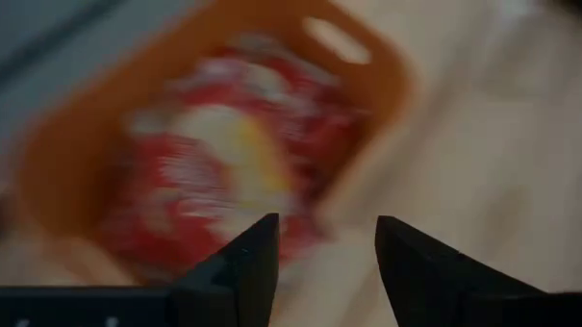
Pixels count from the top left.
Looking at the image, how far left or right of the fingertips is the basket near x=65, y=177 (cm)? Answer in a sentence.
The arm's lateral step to align the jaws with the basket near x=65, y=177 is 17.7 cm left.
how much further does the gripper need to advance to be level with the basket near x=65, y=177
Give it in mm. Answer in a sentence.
The forward distance from the fingertips along the gripper's pointing direction to the basket near x=65, y=177 is 104 mm.
